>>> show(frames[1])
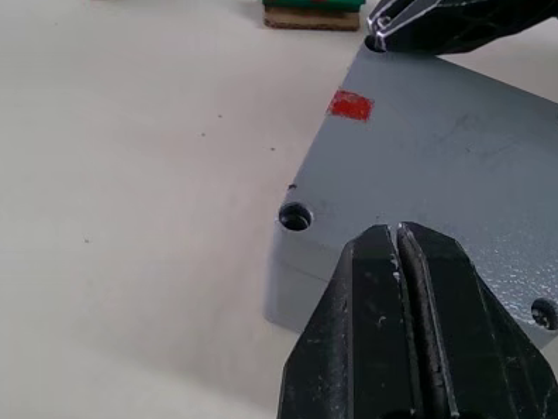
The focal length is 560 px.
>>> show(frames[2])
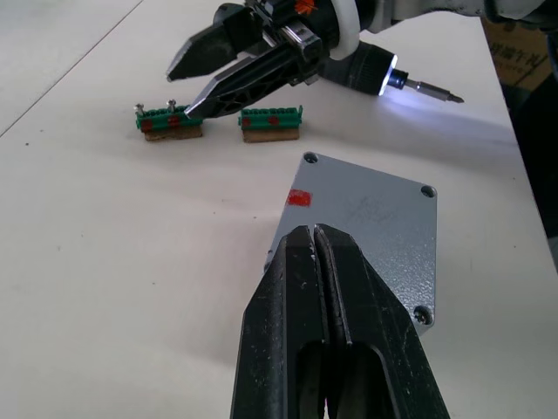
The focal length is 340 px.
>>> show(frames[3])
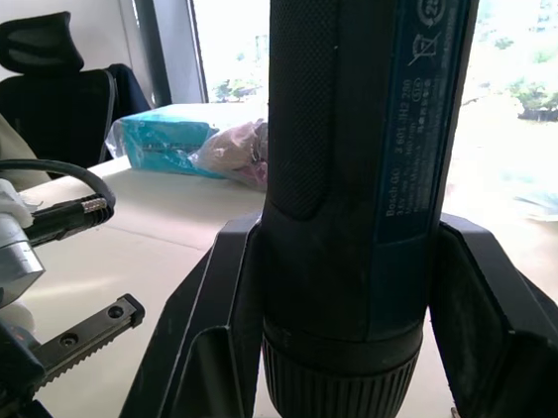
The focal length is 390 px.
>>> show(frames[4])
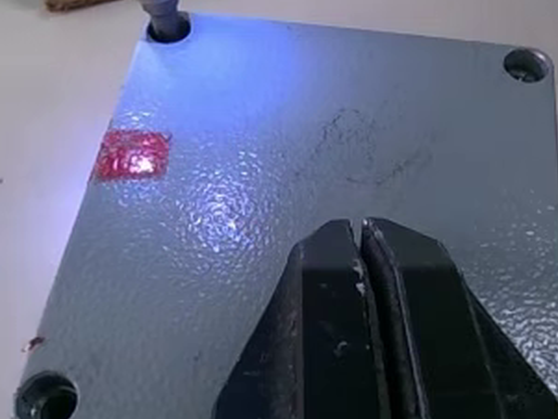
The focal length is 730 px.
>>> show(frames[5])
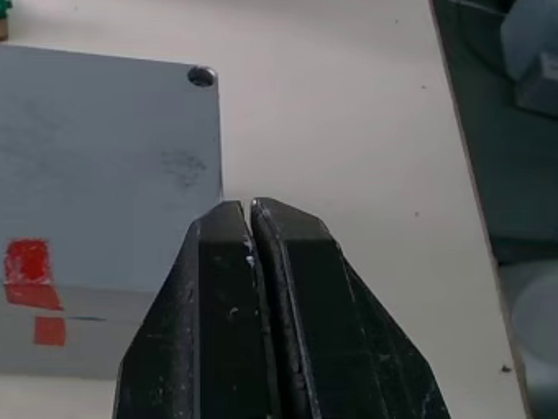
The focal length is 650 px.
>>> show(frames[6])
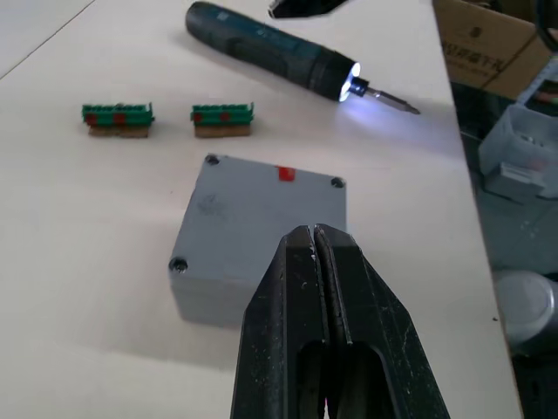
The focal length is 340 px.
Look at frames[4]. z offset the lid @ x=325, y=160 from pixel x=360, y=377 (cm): 4.7
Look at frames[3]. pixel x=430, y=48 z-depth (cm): 5.9
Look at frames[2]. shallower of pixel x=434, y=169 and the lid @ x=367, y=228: lid @ x=367, y=228
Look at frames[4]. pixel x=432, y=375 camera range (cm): 6.6
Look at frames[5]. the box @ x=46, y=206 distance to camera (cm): 14.2
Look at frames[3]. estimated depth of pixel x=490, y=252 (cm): 6.8
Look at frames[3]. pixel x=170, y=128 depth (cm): 59.3
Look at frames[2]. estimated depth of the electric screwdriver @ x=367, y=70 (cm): 29.1
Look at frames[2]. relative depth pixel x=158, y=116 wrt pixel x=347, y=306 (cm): 18.6
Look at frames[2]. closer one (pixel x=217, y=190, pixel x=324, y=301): pixel x=324, y=301
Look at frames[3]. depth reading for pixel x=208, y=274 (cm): 6.9
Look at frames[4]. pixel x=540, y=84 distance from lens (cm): 12.2
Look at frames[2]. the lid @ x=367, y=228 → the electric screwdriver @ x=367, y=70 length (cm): 18.4
